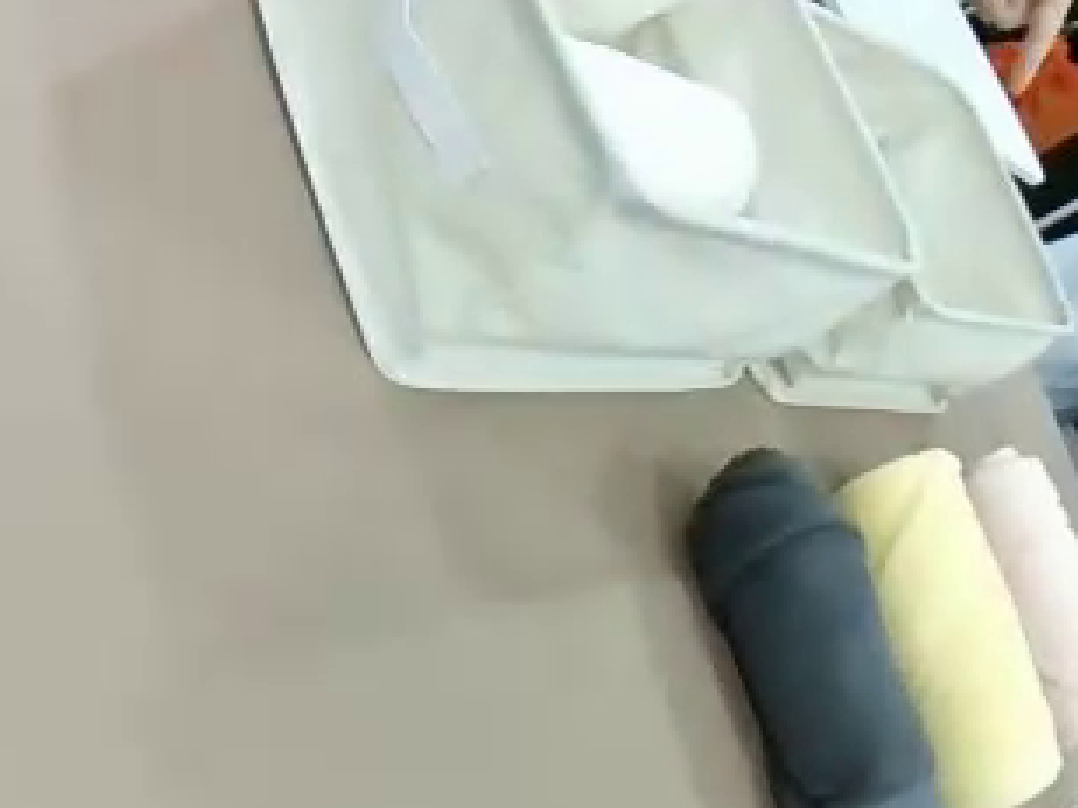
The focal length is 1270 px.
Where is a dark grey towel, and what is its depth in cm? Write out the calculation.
Pixel: (778, 557)
Opposite edges: (745, 683), (887, 634)
Size in pixels = sqrt((887 - 745)^2 + (683 - 634)^2) = 150 px
True size: about 7.1 cm
Depth = focal length * true size / size in pixels = 1270 * 7.1 / 150 = 60.1 cm
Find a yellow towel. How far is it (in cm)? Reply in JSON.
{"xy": [950, 610], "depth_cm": 68.9}
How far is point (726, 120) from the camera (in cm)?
63.7
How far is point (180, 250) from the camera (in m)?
0.458
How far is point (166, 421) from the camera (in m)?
0.425
